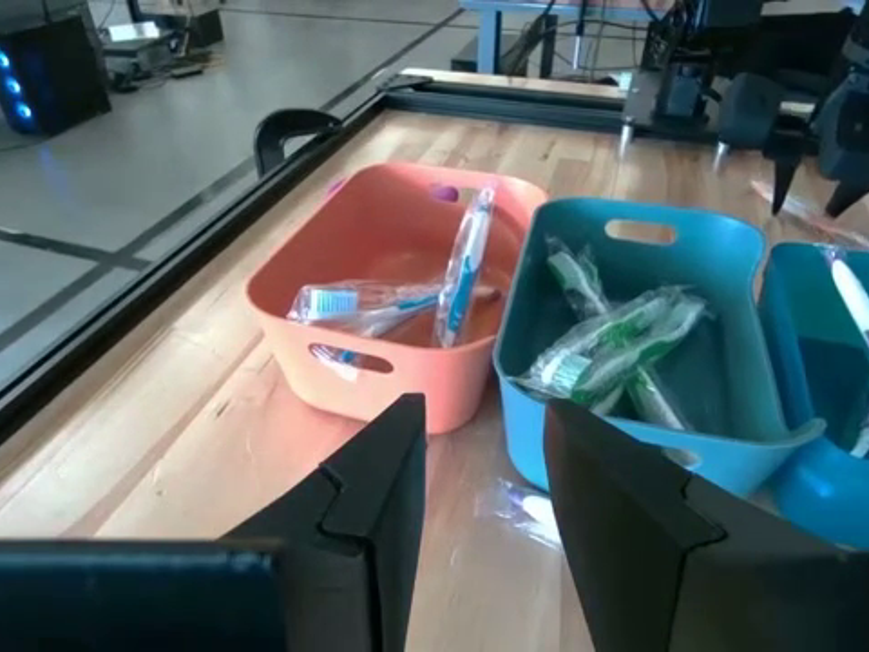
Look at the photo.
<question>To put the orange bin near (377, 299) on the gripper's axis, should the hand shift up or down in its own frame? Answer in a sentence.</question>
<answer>You'd move down.</answer>
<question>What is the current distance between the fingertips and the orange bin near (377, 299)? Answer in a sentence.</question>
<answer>It's 24.4 centimeters.</answer>
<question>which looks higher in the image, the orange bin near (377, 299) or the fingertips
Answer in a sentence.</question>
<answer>In the image, the orange bin near (377, 299) appears higher than the fingertips.</answer>
